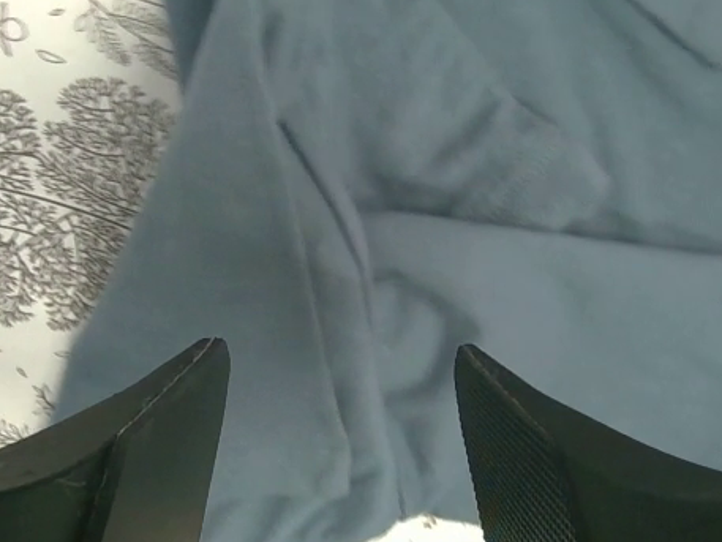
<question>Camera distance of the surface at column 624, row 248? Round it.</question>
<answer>Roughly 24 centimetres from the viewpoint.</answer>
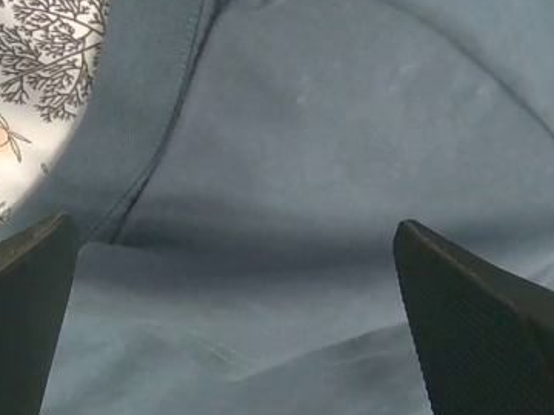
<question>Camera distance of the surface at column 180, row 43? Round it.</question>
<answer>Roughly 17 centimetres from the viewpoint.</answer>
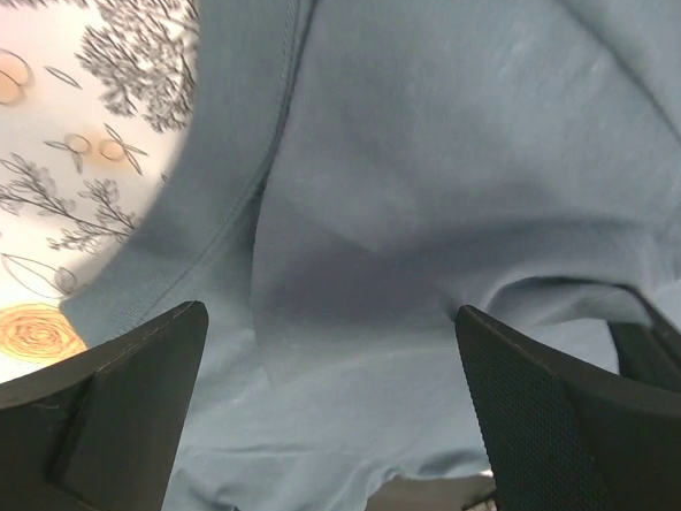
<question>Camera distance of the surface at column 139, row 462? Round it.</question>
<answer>Roughly 10 centimetres from the viewpoint.</answer>
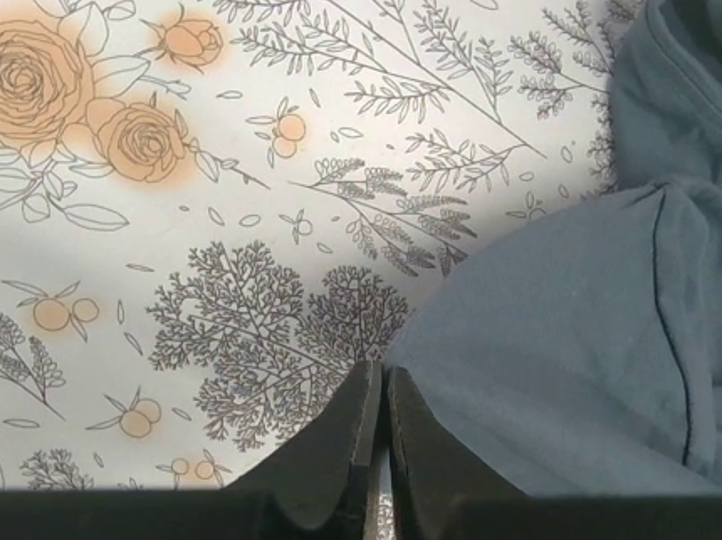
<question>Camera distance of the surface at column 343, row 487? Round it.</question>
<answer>Roughly 8 centimetres from the viewpoint.</answer>
